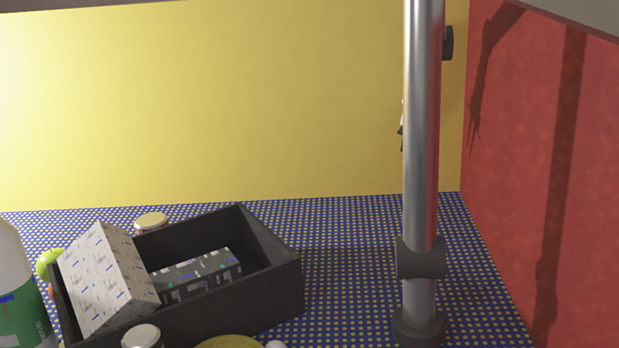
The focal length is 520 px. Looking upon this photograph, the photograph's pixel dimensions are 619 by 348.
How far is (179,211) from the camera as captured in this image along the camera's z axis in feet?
4.367

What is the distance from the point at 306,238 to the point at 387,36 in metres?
0.493

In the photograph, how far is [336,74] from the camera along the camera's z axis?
120.7 centimetres

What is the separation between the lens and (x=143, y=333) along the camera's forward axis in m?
0.719

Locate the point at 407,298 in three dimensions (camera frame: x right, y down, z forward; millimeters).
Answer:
(156, 197, 816)

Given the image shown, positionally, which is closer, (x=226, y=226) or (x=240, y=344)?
(x=240, y=344)

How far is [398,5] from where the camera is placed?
3.726 ft

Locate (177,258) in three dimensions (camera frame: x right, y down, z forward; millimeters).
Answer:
(-268, 173, 1053)

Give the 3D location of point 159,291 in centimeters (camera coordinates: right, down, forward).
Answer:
(-25.4, 19.9, 87.4)

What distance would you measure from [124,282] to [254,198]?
59.4 centimetres

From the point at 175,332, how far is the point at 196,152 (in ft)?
1.937

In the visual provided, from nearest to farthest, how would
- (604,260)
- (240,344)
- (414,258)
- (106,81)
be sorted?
1. (604,260)
2. (414,258)
3. (240,344)
4. (106,81)

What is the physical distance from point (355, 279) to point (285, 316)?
0.570 feet

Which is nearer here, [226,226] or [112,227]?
[112,227]

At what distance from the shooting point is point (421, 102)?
68.4cm

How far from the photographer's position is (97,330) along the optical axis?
0.782 meters

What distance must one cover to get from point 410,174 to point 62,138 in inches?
38.01

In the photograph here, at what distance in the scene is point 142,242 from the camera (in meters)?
1.001

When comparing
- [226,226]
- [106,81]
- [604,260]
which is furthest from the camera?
[106,81]

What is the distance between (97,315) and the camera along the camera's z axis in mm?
787

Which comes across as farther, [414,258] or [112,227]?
[112,227]

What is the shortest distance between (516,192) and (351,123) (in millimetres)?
480

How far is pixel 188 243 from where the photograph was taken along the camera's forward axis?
105.5cm
